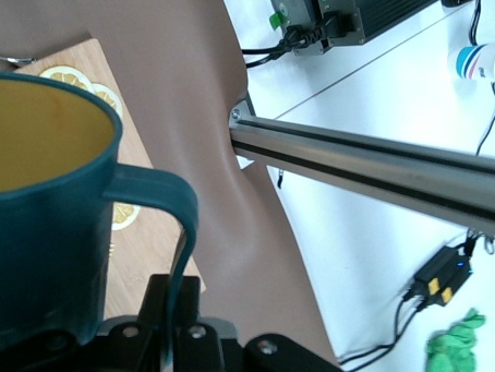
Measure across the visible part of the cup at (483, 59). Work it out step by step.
Real size ≈ 5.5 cm
Endpoints: (483, 45), (483, 79)
Size in the image = 79 − 45 = 34 px
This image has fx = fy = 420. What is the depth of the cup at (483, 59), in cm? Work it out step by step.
Depth = focal length × real size ÷ size in the image = 420 × 5.5 ÷ 34 = 67.9 cm
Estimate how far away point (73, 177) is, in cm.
9.6
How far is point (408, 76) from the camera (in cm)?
69.4
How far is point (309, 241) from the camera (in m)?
0.642
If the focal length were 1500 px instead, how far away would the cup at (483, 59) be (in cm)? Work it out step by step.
Depth = focal length × real size ÷ size in the image = 1500 × 5.5 ÷ 34 = 242.6 cm
